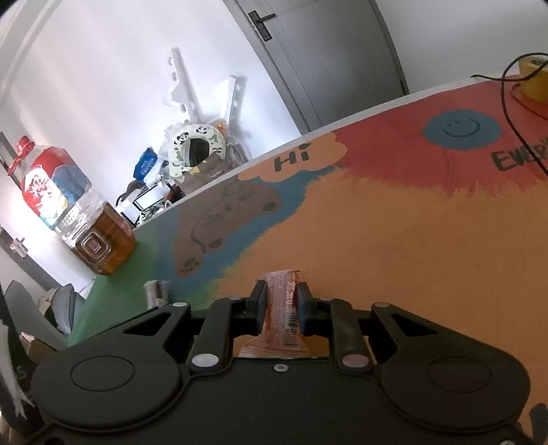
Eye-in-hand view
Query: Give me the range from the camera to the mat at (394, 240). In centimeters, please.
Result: ~17.3 centimeters
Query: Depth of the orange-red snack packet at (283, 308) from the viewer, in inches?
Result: ~4.8 inches
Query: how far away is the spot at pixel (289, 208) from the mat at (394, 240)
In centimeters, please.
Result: ~11.7 centimeters
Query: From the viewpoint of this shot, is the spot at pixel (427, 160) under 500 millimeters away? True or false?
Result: True
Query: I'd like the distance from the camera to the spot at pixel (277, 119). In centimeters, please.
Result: ~167.4 centimeters
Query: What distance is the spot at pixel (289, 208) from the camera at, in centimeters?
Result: ~25.9 centimeters
